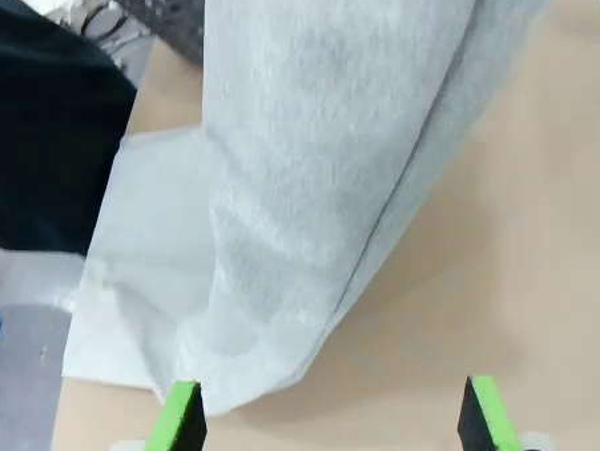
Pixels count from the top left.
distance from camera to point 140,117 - 578 mm
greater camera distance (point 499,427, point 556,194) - point 556,194
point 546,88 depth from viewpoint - 422 mm
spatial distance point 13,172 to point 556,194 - 563 mm
